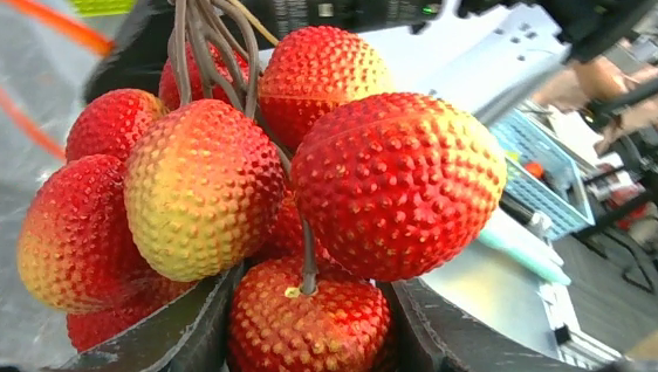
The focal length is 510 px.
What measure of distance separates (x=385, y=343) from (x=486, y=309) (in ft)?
2.210

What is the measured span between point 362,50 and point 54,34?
525mm

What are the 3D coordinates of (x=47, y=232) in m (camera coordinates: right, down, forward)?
(-0.064, 0.011, 0.114)

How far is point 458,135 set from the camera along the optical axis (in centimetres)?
9.0

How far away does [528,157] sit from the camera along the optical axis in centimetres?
110.8

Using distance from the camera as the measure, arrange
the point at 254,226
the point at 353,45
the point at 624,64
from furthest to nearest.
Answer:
1. the point at 624,64
2. the point at 353,45
3. the point at 254,226

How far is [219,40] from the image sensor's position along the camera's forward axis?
0.140 metres

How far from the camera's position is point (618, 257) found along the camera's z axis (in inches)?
131.19

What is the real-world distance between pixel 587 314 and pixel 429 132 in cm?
286.7

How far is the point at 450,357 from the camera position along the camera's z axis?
7.0cm

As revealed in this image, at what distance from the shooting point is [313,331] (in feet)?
0.317

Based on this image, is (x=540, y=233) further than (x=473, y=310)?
Yes

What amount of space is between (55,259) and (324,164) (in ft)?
0.222

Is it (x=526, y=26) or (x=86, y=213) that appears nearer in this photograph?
(x=86, y=213)

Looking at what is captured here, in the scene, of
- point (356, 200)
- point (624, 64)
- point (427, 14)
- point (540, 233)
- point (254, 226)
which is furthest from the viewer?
point (624, 64)

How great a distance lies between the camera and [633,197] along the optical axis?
322.7cm

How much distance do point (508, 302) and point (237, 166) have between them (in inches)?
29.48

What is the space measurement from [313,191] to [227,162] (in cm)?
2.3

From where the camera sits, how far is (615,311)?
9.134 ft

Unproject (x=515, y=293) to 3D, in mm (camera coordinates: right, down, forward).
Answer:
(295, 170, 801)

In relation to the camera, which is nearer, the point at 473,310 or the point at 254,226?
the point at 254,226

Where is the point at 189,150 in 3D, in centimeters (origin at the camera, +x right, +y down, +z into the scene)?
(-2.9, -0.7, 10.3)

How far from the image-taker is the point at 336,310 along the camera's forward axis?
0.100 metres
